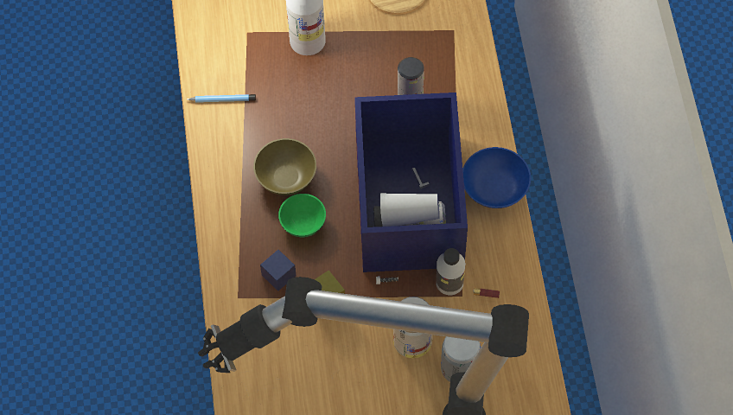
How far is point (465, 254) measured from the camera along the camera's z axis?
132.44 inches

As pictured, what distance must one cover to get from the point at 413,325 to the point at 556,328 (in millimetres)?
1347

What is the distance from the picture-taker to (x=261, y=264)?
3369 millimetres

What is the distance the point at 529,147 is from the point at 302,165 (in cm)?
109.4

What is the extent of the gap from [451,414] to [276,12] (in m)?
1.034

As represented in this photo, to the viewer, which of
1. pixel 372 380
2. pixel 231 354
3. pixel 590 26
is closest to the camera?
pixel 231 354

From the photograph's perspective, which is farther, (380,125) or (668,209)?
(380,125)

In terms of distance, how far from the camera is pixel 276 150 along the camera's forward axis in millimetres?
3516

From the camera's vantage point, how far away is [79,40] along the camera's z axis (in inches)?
182.32

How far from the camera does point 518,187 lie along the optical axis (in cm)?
348.5

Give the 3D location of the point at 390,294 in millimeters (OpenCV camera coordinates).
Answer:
(47, 170, 3389)

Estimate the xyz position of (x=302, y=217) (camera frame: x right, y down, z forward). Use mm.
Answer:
(-129, 20, 3466)

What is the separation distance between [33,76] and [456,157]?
1.650m

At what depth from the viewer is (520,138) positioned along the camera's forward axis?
4471mm

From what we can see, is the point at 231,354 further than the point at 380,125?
No

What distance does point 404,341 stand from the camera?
3261 millimetres

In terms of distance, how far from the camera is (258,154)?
348.6 centimetres
